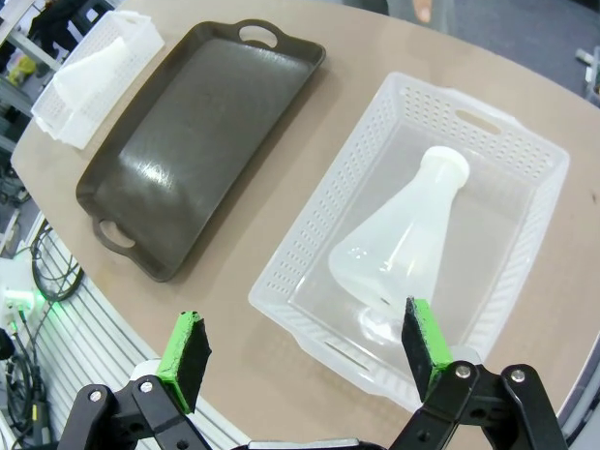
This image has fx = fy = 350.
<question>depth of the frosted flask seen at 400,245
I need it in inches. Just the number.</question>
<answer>11.9</answer>
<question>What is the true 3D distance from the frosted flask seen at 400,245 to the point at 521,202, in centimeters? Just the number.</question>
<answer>17.2</answer>
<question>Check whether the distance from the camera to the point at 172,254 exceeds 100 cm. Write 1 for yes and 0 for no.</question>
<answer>0</answer>
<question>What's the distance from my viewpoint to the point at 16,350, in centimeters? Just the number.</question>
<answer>67.5</answer>
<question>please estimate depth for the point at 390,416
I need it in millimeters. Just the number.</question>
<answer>327</answer>
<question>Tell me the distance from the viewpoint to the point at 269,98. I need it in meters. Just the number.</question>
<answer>0.478</answer>
